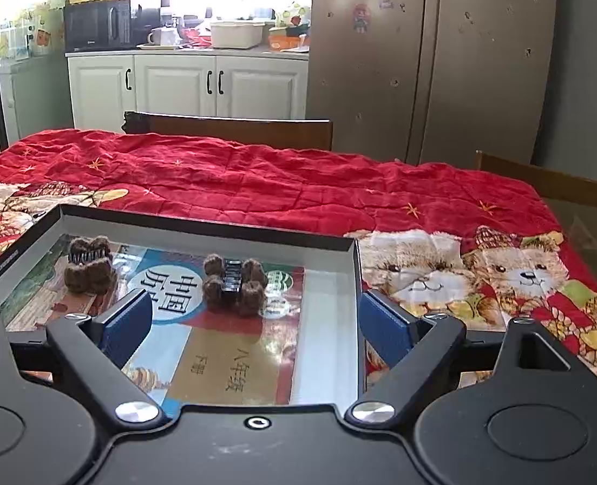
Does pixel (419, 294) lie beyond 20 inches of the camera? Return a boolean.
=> False
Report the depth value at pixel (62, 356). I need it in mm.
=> Pixel (62, 356) sits 70 millimeters from the camera.
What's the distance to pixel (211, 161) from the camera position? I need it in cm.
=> Along the camera's viewing axis, pixel (211, 161) is 60 centimeters out.
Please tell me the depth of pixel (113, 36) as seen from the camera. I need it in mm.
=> In this image, the depth of pixel (113, 36) is roughly 1700 millimeters.
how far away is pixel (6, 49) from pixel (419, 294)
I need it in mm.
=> The direct distance between pixel (419, 294) and pixel (6, 49) works out to 2149 millimeters.
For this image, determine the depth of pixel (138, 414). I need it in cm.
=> From where the picture was taken, pixel (138, 414) is about 6 centimeters away.
